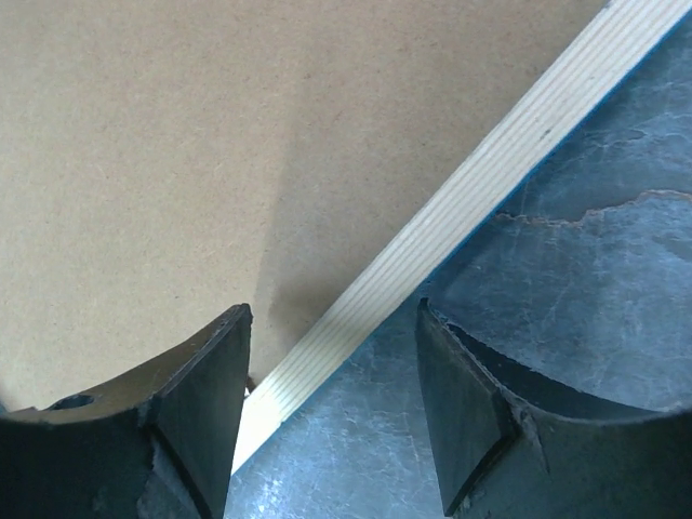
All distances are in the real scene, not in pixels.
- the point at 70,456 / the point at 651,63 distance: 15.5 centimetres.
- the point at 426,496 distance to camera: 15.9 centimetres.
- depth to the point at 651,63: 12.7 centimetres.
- depth to the point at 443,200: 13.8 centimetres.
- Euclidean the point at 426,496–the point at 248,466: 7.0 centimetres.
